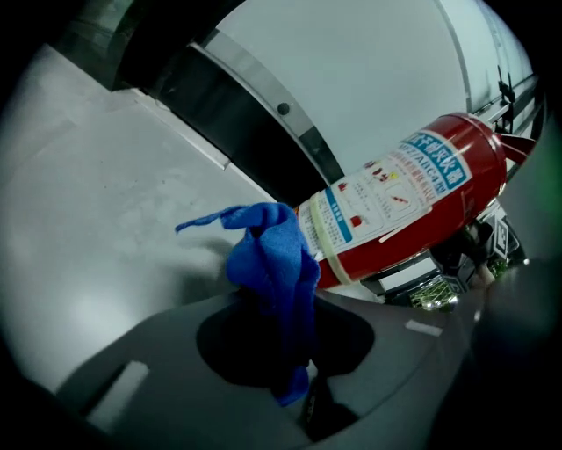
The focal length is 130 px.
* **farther from lens, the spot at (192, 176) or the spot at (317, 111):** the spot at (317, 111)
* **the spot at (167, 187) depth:** 0.170 m
* **the spot at (270, 104) camera distance:** 0.251 m
* **larger camera distance the spot at (371, 132) or the spot at (176, 282):** the spot at (371, 132)
* **estimated depth of the spot at (296, 204):** 0.466 m
